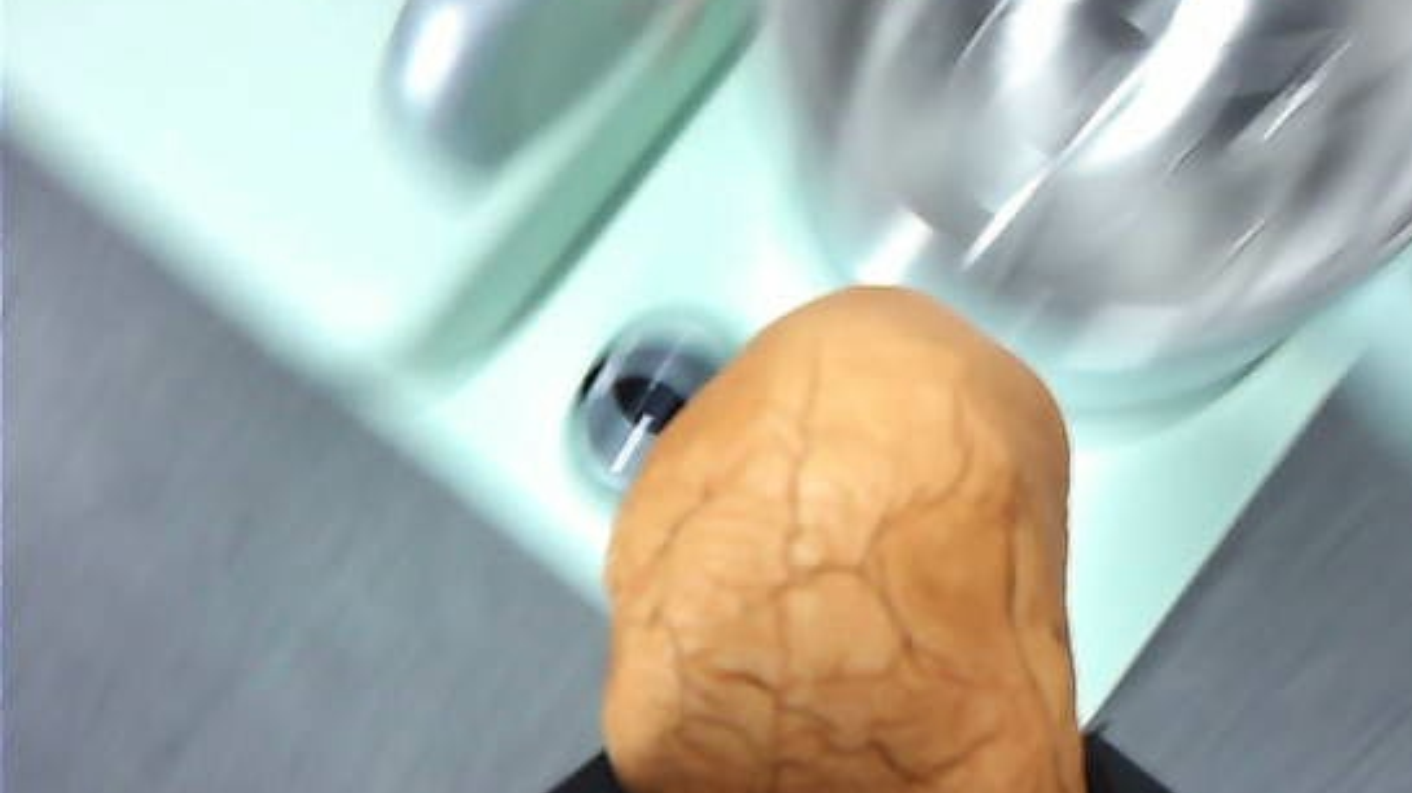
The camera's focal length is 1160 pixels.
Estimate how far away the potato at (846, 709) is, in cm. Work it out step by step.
Actual size ≈ 4.5 cm
Edges: (604, 722), (1075, 697)
Size in pixels = √((1075 − 604)² + (722 − 697)²) = 472 px
Depth = focal length × actual size ÷ size in pixels = 1160 × 4.5 ÷ 472 = 11.1 cm
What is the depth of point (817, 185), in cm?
23.9
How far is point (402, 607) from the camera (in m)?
0.359
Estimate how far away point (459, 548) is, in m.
0.361
